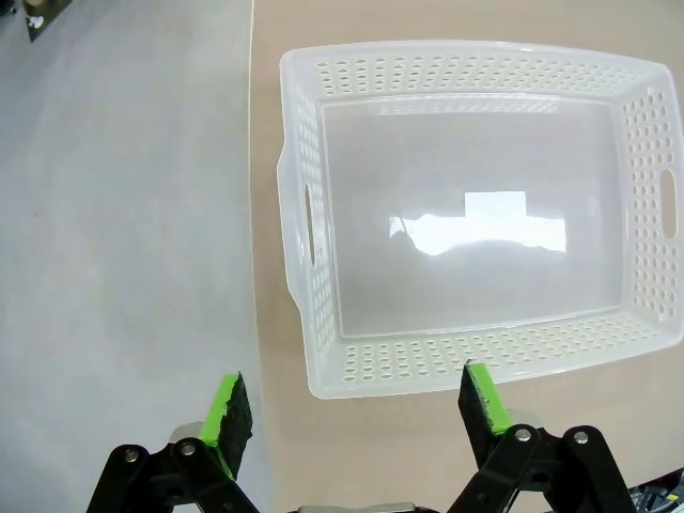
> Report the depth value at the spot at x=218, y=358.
around 44.3 in
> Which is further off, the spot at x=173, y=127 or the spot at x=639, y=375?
the spot at x=173, y=127
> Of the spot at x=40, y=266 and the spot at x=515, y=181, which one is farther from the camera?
the spot at x=40, y=266
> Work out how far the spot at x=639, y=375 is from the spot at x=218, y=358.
around 42.8 in
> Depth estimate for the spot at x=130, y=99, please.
around 40.0 in
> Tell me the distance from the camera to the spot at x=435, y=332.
around 11.7 in
